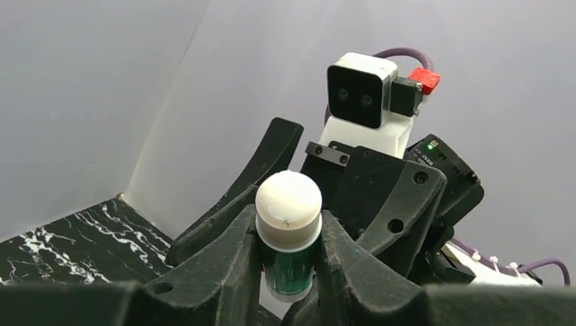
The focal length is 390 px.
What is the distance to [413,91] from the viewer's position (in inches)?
9.71

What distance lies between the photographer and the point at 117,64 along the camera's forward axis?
2.319 feet

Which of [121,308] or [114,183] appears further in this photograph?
[114,183]

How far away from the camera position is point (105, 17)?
62.2 cm

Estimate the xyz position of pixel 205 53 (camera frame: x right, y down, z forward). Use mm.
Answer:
(-181, -241, 859)

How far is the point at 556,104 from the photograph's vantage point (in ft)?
2.23

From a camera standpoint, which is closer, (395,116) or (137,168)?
(395,116)

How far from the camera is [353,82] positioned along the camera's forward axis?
0.834 feet

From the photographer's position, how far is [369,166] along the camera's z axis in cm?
24.3

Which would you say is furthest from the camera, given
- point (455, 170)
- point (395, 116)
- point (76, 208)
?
point (76, 208)

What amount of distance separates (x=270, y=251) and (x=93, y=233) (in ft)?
2.65

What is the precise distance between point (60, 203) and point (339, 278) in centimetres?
83.2

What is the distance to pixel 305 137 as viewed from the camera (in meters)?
0.83

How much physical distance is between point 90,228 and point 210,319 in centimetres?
85.7

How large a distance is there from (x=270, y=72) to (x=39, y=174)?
1.543 feet

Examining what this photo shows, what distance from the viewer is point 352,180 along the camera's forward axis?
244mm

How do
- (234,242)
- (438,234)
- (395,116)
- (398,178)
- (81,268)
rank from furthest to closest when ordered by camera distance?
1. (81,268)
2. (438,234)
3. (395,116)
4. (398,178)
5. (234,242)

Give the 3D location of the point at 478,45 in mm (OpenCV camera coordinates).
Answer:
(341, -210, 685)

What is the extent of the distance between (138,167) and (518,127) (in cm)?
84.4

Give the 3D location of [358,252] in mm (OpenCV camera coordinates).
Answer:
(18, 23, 97)

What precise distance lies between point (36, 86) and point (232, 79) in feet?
1.24

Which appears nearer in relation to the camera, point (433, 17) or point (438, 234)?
point (438, 234)

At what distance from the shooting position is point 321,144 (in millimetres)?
280
